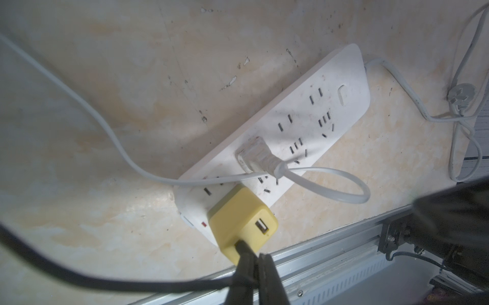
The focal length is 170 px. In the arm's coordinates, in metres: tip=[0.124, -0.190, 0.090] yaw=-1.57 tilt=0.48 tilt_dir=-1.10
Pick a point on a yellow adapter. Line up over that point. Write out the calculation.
Yellow adapter: at (243, 219)
Spot straight below the gripper: (230, 224)
Offset right in the image ≈ 0.008 m
Offset up in the image ≈ 0.004 m
Image right, in the arm's axes = (cos(yaw), sin(yaw)) = (cos(-1.57), sin(-1.57)) = (0.001, -1.000)
Image up, in the arm's axes = (-sin(yaw), cos(yaw)) = (1.000, 0.001)
Move = offset right × image right + offset up × image up = 0.008 × (0.001, -1.000) + 0.004 × (1.000, 0.001) = (0.004, -0.008) m
New position = tip + move = (0.124, -0.190) + (0.004, -0.008) = (0.128, -0.198) m
Length of the move = √(0.004² + (-0.008)²) = 0.009 m
Lined up already (within 0.02 m)? 0.009 < 0.02, so yes
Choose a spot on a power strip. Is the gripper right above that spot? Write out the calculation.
Power strip: at (330, 105)
Spot straight below the gripper: (230, 224)
Offset right in the image ≈ 0.120 m
Offset up in the image ≈ 0.077 m
Image right, in the arm's axes = (cos(yaw), sin(yaw)) = (cos(-1.57), sin(-1.57)) = (0.001, -1.000)
Image up, in the arm's axes = (-sin(yaw), cos(yaw)) = (1.000, 0.001)
Move = offset right × image right + offset up × image up = 0.120 × (0.001, -1.000) + 0.077 × (1.000, 0.001) = (0.077, -0.120) m
New position = tip + move = (0.124, -0.190) + (0.077, -0.120) = (0.201, -0.310) m
Length of the move = √(0.077² + (-0.120)²) = 0.143 m
Lined up (within 0.02 m)? 0.143 ≥ 0.02, so no
